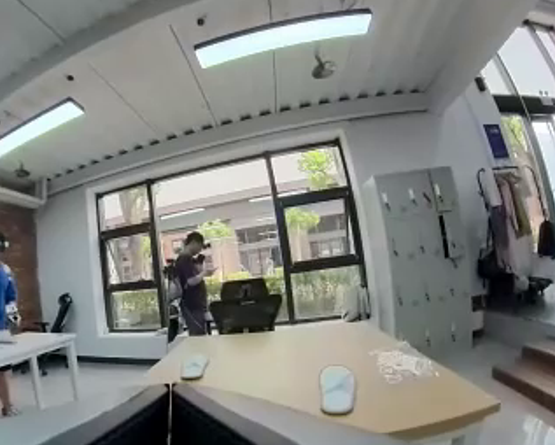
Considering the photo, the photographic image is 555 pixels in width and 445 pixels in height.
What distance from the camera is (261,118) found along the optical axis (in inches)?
118.27

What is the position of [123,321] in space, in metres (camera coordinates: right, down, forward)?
(-2.025, 1.354, 2.966)

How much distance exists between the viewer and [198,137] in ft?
9.700

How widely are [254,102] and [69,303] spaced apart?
3.287 metres

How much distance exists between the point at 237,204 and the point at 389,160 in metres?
1.816

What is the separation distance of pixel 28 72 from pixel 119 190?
2.226m

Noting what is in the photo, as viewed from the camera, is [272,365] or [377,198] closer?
[272,365]

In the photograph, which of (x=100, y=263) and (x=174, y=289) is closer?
(x=174, y=289)

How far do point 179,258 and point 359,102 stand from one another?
8.589 feet

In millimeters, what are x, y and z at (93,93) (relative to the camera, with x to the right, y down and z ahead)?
(-1464, -1186, 1796)

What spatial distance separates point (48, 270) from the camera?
8.849 ft

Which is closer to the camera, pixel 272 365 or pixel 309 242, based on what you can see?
pixel 272 365

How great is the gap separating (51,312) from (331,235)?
3922 millimetres

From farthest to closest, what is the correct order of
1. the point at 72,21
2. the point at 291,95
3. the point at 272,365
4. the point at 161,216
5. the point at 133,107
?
the point at 161,216 → the point at 291,95 → the point at 133,107 → the point at 72,21 → the point at 272,365

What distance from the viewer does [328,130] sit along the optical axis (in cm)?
311.0

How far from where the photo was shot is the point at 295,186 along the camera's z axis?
10.882 feet

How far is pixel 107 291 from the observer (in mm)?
2962

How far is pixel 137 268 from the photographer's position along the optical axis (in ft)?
10.122

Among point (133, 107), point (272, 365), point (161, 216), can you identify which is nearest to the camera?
point (272, 365)

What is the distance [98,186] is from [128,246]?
0.932m

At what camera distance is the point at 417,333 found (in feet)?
7.831

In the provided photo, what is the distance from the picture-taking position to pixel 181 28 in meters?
1.570

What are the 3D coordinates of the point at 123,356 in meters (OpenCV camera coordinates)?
(-1.803, 1.671, 2.575)
